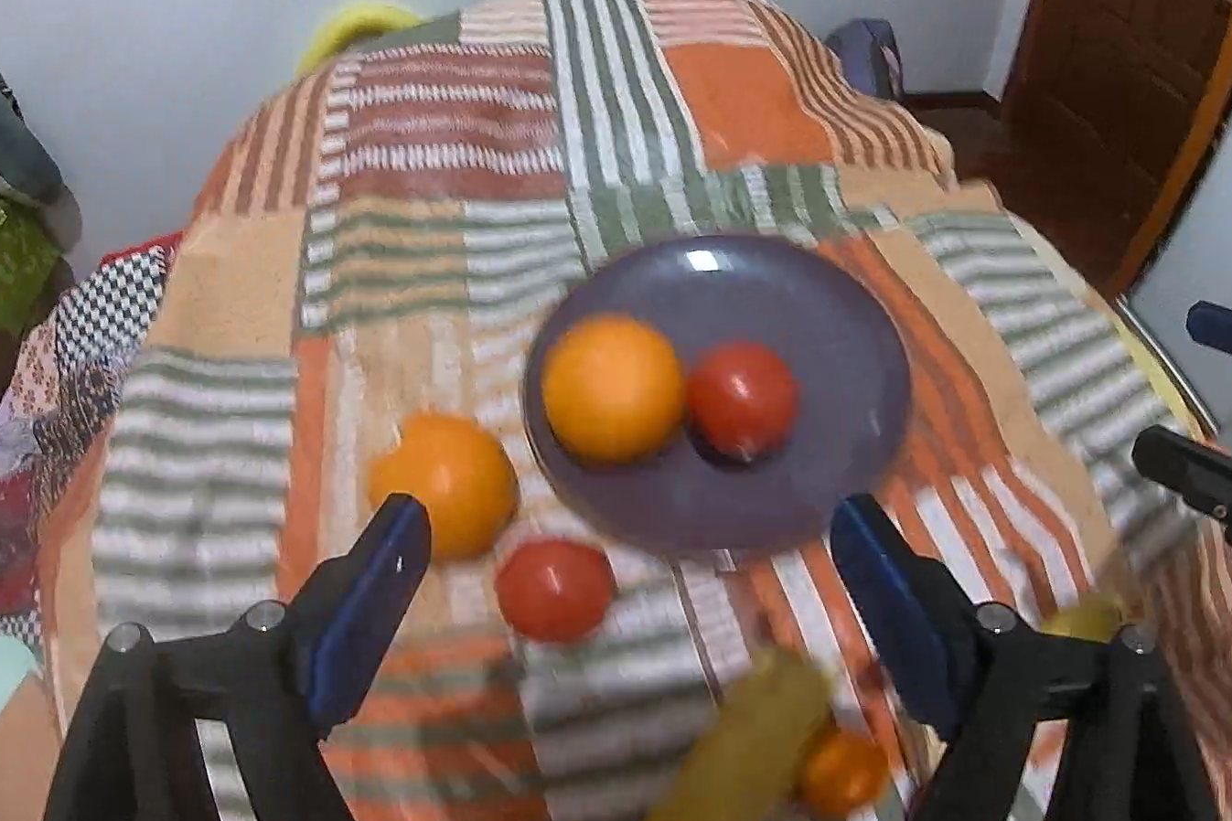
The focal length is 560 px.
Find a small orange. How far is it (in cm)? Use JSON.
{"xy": [613, 388], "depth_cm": 23.2}
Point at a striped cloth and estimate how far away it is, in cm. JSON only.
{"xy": [390, 230], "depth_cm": 34.4}
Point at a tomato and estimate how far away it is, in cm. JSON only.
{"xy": [557, 586], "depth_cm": 19.1}
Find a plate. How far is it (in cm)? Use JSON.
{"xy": [720, 289], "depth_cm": 31.2}
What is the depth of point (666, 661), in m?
0.195
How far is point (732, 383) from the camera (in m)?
0.233
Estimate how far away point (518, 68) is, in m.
0.445
